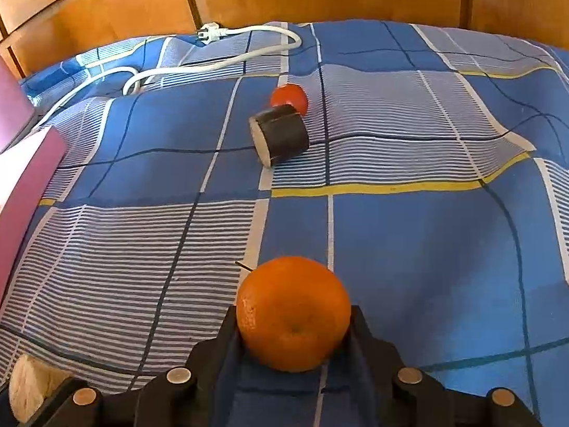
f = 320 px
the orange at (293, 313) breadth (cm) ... 3.8
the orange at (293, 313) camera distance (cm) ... 9.7
